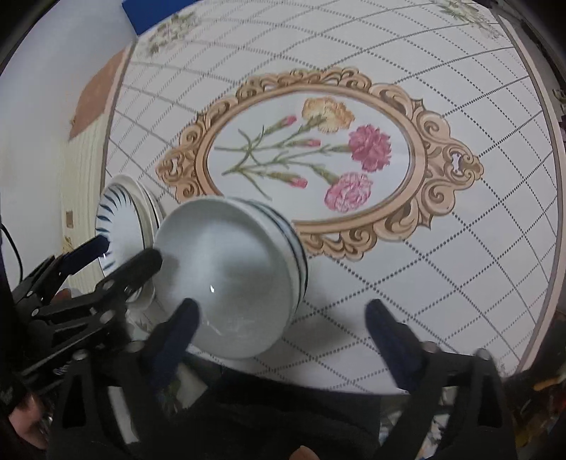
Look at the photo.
**Give me the depth of pixel (180,134). Answer in cm. Leave out the unit.**
24.2

**Of pixel (235,333) and pixel (159,182), which lies nearer to the camera?**
pixel (235,333)

**What's the range from the camera to pixel (212,133) (cm)? Leave out the unit.**
22.8

**Give me the direct distance from pixel (426,230) to pixel (159,182). Answer in cm. Leave out the unit.**
32.8

**How far is pixel (416,300) from where the picture was taken (cm)? Leave out the unit.**
18.8

